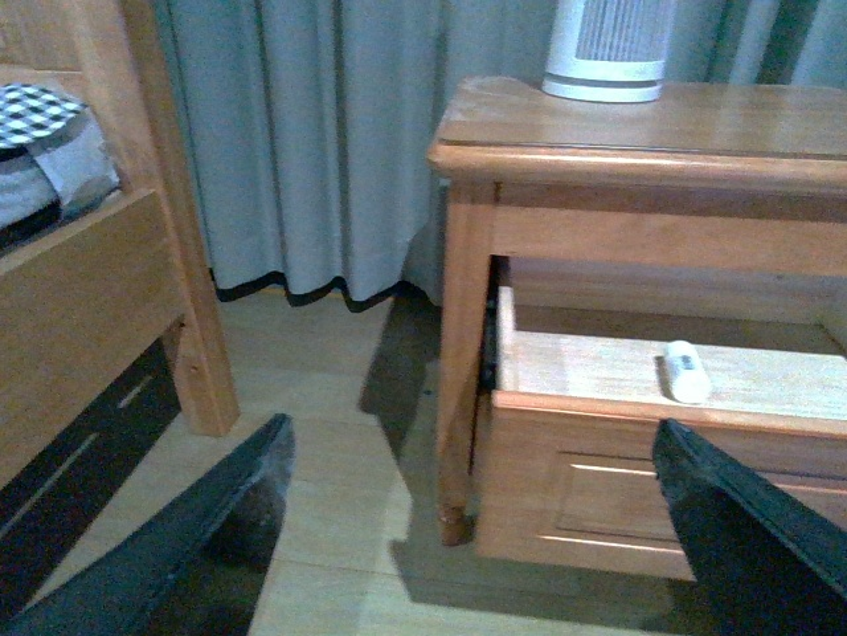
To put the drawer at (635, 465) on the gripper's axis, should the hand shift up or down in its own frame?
down
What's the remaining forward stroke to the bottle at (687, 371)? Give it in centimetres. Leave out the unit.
30.4
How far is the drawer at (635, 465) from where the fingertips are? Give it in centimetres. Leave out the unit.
27.2
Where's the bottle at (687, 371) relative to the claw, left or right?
right
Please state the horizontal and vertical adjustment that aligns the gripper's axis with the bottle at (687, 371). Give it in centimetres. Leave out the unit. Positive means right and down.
[22.5, 19.8]
